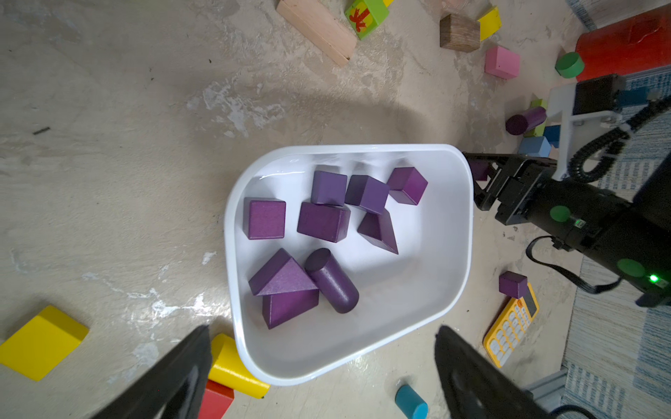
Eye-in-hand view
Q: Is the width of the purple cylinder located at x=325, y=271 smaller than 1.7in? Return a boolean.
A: True
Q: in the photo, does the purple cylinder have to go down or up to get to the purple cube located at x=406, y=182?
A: Up
